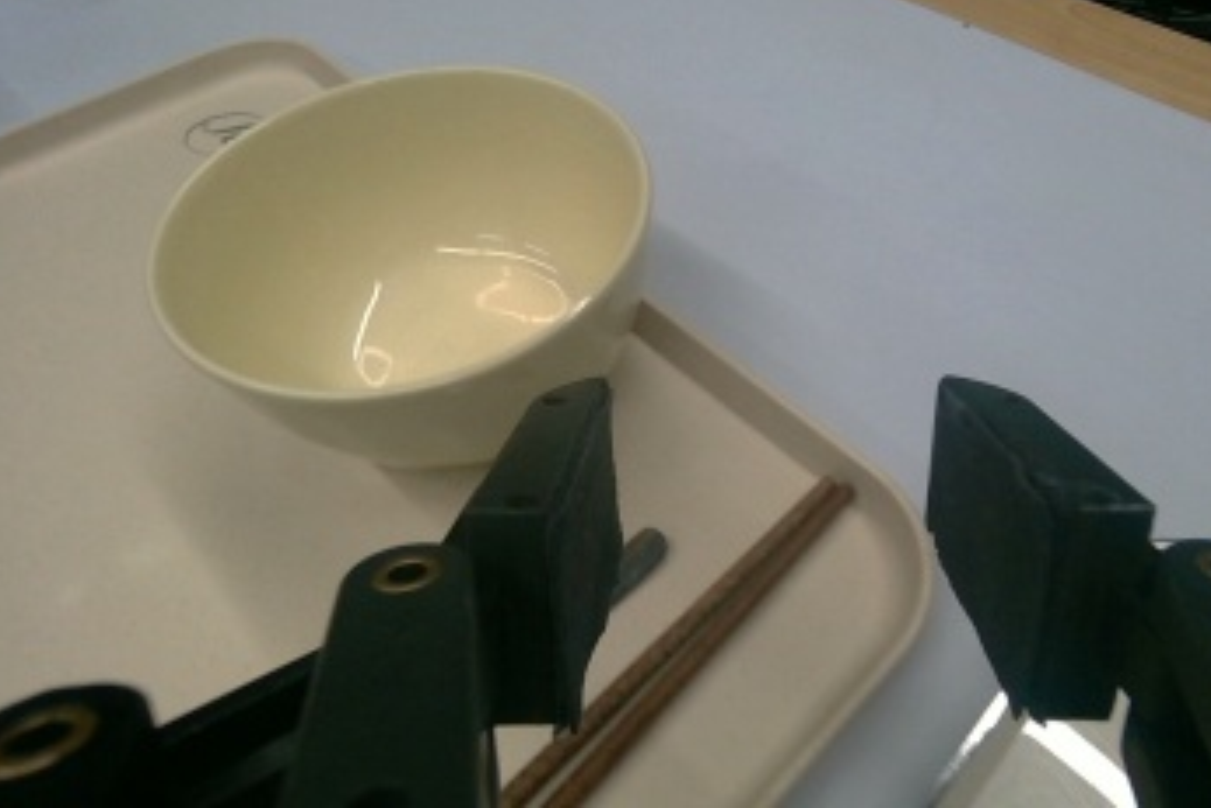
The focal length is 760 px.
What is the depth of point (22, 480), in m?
0.218
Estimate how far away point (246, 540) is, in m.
0.206
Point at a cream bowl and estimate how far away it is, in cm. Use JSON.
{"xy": [404, 257], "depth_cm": 25.2}
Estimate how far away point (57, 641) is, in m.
0.191
